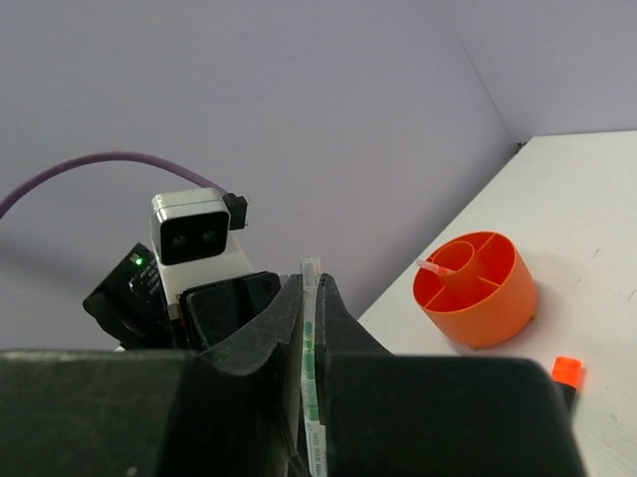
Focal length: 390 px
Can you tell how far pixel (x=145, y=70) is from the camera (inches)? It's about 23.4in away.
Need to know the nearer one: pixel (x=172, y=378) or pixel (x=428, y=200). The nearer one is pixel (x=172, y=378).
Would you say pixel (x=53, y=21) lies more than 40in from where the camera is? No
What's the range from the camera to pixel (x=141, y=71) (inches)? The depth is 23.3in.
